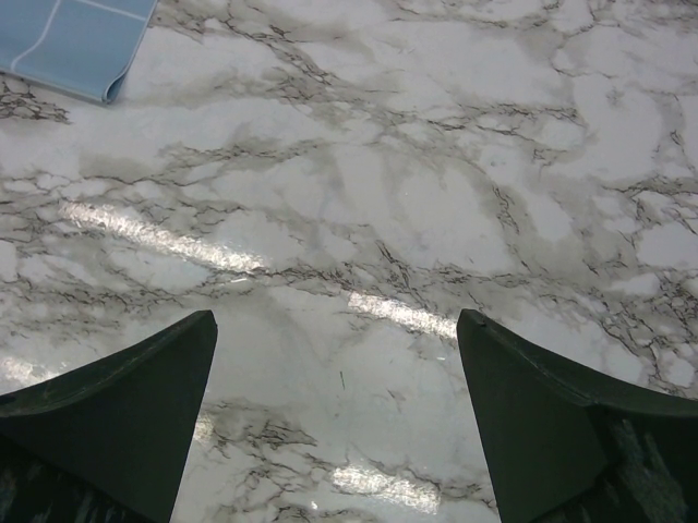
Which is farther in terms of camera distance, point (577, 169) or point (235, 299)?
point (577, 169)

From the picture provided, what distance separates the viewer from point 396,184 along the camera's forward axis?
13.24 inches

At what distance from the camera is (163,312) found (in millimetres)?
314

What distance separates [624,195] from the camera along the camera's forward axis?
13.59 inches

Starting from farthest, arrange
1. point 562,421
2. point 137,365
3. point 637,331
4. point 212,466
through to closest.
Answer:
point 637,331, point 212,466, point 137,365, point 562,421

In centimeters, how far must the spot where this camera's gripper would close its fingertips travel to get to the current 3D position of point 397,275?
18.3

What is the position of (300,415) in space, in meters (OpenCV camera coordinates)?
(-0.037, 0.110, 0.310)

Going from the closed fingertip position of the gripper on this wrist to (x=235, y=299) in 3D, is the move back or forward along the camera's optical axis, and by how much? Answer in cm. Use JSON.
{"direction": "forward", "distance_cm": 16.9}

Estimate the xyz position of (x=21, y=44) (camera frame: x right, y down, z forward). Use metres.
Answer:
(-0.260, -0.173, 0.333)

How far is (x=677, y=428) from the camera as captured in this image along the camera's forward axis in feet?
0.16

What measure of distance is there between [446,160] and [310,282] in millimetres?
145

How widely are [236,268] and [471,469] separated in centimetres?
22.8

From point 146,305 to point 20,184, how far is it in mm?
136

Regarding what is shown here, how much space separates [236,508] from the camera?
0.981 feet

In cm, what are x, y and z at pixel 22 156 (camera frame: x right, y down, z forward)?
(-25.3, -8.2, 32.4)

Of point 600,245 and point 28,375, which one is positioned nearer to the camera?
point 28,375

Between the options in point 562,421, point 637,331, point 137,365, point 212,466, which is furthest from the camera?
point 637,331

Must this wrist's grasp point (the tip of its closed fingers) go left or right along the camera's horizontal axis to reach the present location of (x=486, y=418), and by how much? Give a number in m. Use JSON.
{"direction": "right", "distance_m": 0.044}

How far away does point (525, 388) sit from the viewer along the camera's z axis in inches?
3.64

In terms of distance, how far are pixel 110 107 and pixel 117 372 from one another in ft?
1.03

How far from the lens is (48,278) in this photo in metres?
0.31

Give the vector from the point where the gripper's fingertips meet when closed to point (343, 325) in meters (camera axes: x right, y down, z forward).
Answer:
(-0.001, 0.026, 0.171)

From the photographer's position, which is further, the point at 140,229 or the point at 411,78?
the point at 411,78

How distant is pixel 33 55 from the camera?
0.33 m

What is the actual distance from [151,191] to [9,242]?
11.0 centimetres

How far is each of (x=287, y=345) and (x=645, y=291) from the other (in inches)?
11.13

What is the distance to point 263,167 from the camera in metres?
0.33
